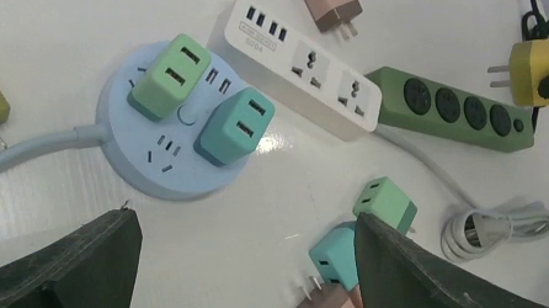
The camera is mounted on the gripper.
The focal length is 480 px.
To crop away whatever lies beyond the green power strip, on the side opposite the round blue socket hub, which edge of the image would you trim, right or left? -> right
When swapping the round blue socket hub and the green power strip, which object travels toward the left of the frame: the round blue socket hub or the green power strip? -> the green power strip
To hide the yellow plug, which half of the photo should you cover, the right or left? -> right
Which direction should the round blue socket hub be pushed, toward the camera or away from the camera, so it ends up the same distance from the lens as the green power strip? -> away from the camera
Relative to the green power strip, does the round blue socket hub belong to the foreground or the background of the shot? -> the foreground
